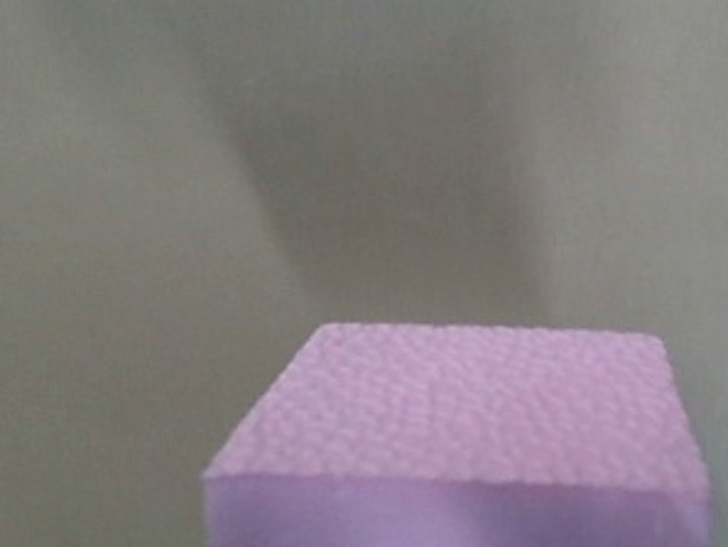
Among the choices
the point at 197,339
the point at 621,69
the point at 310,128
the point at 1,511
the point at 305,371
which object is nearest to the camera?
the point at 305,371

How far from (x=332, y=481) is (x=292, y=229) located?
15.8cm

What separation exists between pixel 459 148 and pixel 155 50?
0.085 metres

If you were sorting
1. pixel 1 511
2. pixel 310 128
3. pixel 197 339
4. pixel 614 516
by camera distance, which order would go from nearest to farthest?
1. pixel 614 516
2. pixel 310 128
3. pixel 197 339
4. pixel 1 511

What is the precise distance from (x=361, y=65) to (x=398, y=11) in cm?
1.7

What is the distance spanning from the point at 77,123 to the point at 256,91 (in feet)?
0.167

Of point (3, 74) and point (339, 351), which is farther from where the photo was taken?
point (3, 74)

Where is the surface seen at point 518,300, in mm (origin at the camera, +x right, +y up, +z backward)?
(42, -7, -257)

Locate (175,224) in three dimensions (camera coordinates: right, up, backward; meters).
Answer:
(-0.051, 0.014, -0.275)

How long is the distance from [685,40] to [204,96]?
0.128 metres

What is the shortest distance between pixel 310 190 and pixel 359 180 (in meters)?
0.014

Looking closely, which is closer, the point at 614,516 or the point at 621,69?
the point at 614,516

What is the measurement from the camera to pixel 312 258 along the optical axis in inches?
10.55

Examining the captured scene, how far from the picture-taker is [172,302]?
0.281m

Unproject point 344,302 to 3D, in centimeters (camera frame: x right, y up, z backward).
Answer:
(-0.5, -0.8, -26.9)

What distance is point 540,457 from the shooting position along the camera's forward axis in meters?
0.116

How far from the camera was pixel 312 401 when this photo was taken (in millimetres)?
134

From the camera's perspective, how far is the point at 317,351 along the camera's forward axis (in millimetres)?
151

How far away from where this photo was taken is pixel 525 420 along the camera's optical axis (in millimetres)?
125

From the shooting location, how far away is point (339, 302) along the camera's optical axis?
26.9 cm

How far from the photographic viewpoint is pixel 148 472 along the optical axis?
29.6 cm

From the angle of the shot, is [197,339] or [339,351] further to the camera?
[197,339]

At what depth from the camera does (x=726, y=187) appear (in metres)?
0.236
